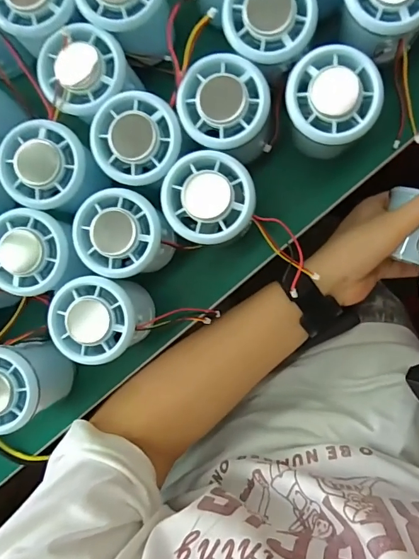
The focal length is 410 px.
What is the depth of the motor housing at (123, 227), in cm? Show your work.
Edge pixels: (72, 237), (175, 237)
Physical size ≈ 7.2 cm
Size in the image = 175 − 72 = 103 px
Distance = focal length × physical size / size in the image = 410 × 7.2 / 103 = 28.7 cm
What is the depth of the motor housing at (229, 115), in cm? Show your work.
Edge pixels: (242, 57), (242, 163)
Physical size ≈ 7.1 cm
Size in the image = 163 − 57 = 106 px
Distance = focal length × physical size / size in the image = 410 × 7.1 / 106 = 27.5 cm
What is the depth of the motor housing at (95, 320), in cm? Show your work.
Edge pixels: (47, 316), (155, 316)
Physical size ≈ 7.6 cm
Size in the image = 155 − 47 = 108 px
Distance = focal length × physical size / size in the image = 410 × 7.6 / 108 = 28.9 cm
